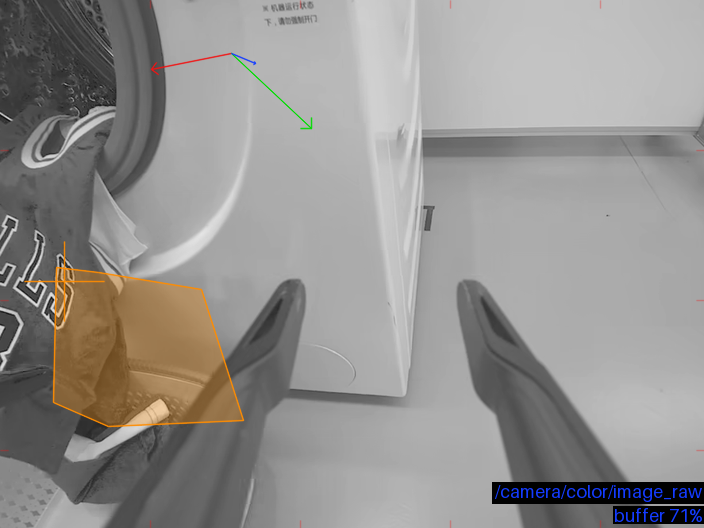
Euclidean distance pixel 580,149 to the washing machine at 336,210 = 787 mm
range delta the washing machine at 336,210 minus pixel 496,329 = 180 mm
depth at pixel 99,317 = 310 mm
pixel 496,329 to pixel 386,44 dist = 250 mm
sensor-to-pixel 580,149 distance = 838 mm
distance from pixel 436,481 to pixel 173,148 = 380 mm
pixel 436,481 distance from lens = 381 mm
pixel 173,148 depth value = 276 mm
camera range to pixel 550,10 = 646 mm
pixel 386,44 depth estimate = 276 mm
